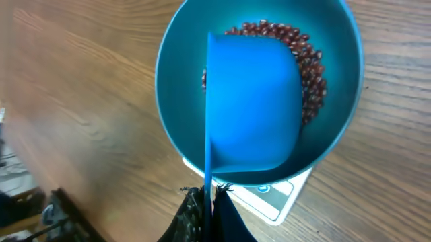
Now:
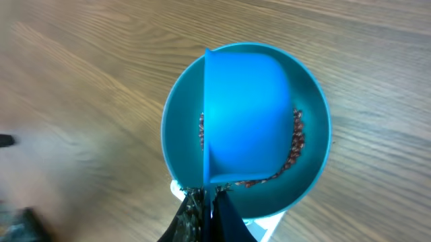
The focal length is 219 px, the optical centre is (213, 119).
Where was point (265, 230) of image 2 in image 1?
[287, 196]
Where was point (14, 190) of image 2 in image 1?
[45, 173]
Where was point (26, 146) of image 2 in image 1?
[46, 131]
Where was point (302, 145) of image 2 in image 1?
[324, 92]
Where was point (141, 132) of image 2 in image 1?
[147, 104]
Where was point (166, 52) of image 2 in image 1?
[161, 11]
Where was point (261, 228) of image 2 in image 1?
[282, 194]
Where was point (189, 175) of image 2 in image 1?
[193, 141]
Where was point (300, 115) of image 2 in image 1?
[320, 56]
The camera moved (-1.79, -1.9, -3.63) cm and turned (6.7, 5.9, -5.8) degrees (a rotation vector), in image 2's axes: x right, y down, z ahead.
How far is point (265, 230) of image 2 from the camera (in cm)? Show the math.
In image 1: (287, 196)
Lens distortion: small
Without the rotation = (287, 196) rotated by (-6.7, -5.9, 5.8) degrees = (256, 230)
Shift in x = 256 − 265 = -9 px, too small to triangulate
Depth ≈ 26.2 cm
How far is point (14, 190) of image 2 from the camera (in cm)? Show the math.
In image 1: (45, 173)
Lens distortion: small
Without the rotation = (45, 173) rotated by (-6.7, -5.9, 5.8) degrees = (-8, 187)
Shift in x = -8 − 14 = -22 px
Pixels from centre = -8 − 213 = -221 px
Depth = (focal length × move right − pixels from centre × move ahead) ÷ shift = (219 × (-1.79) − (-221) × (-3.63)) ÷ (-22) = (-392.01 − 802.23) ÷ (-22) = -1194.24 ÷ (-22) = 54.3 cm
